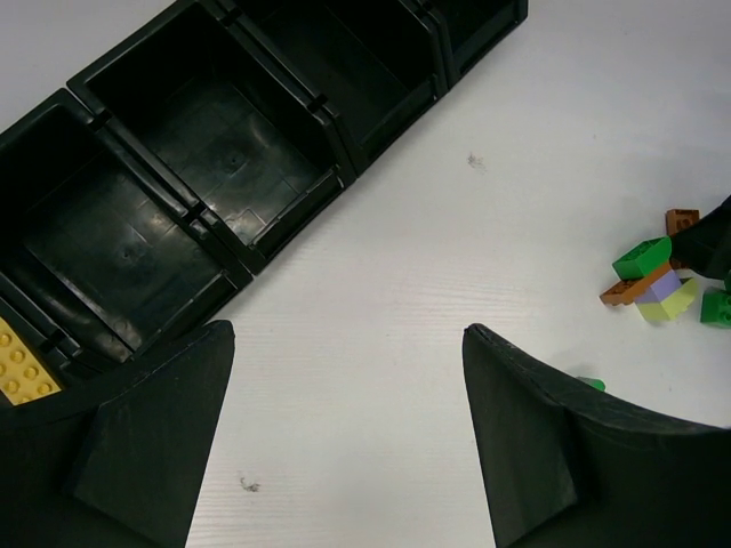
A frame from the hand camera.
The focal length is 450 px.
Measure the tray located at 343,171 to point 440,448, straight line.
25.6 cm
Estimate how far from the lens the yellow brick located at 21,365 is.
33.4 cm
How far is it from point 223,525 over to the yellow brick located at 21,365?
20.0 cm
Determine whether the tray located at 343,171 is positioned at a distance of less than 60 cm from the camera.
Yes
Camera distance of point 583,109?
46.2 cm
